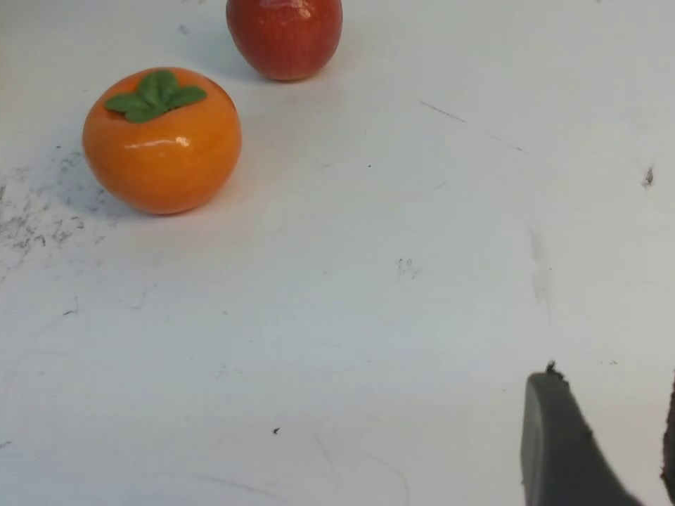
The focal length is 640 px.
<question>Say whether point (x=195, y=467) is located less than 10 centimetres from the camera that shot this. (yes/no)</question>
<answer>No</answer>
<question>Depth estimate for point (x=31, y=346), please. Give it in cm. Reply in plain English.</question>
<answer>Measured from the camera, point (x=31, y=346) is 29.7 centimetres away.</answer>
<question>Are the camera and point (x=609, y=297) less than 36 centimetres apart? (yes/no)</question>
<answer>Yes</answer>
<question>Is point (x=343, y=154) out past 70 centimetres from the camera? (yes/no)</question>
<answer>No</answer>
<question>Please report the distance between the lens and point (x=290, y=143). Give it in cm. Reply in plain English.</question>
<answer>The camera depth at point (x=290, y=143) is 40.7 centimetres.</answer>
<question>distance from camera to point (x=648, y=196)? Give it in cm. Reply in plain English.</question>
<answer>From the lens, point (x=648, y=196) is about 33.4 centimetres away.</answer>
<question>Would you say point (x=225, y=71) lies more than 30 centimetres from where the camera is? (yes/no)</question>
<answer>Yes</answer>
